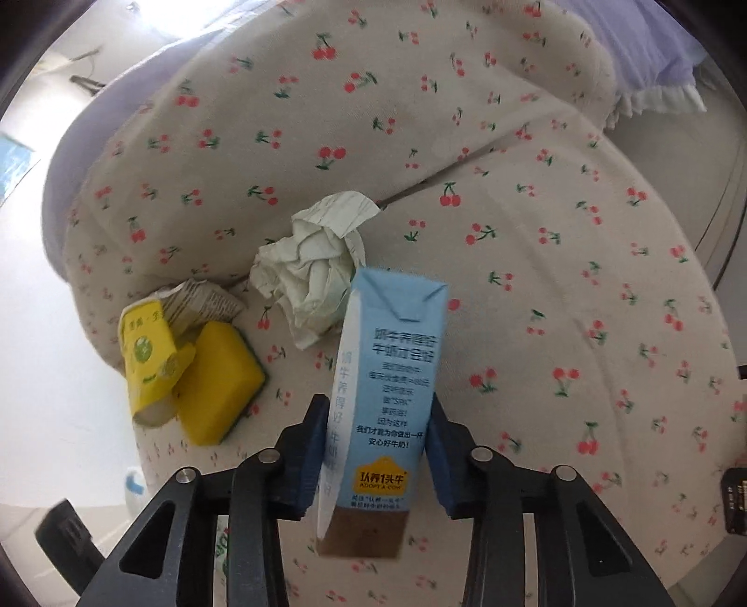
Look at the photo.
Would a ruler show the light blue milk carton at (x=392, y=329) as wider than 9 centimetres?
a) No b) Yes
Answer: a
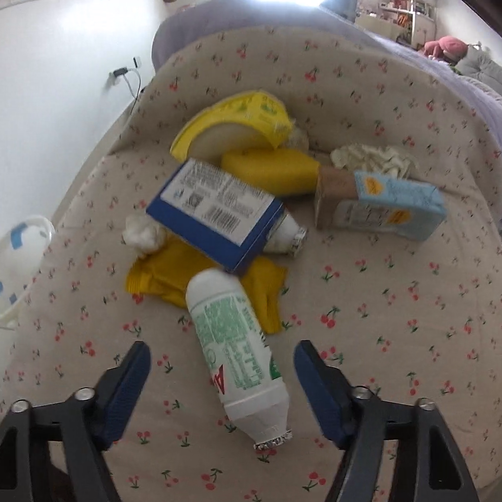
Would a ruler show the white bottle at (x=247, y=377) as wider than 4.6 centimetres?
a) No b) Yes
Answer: a
